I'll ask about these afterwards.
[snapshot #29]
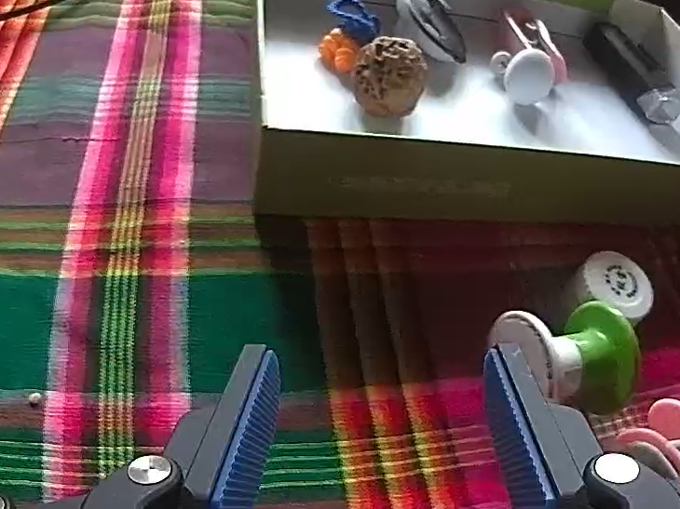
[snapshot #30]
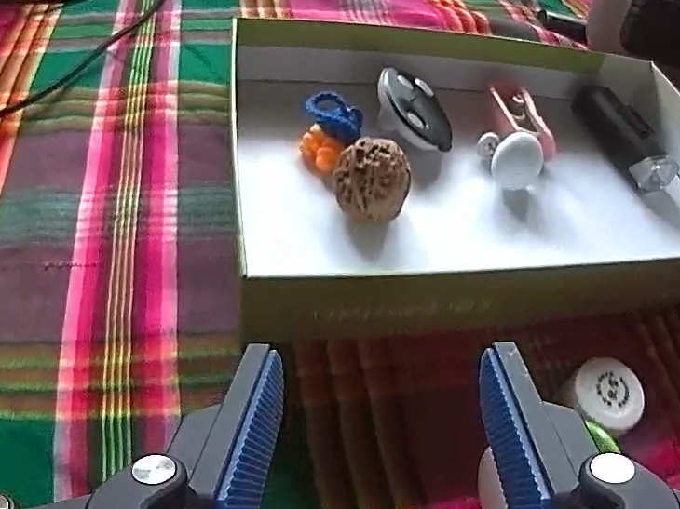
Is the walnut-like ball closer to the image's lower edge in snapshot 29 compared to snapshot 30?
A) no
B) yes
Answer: A
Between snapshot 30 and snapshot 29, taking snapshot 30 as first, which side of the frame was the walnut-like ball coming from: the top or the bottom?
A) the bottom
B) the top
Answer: A
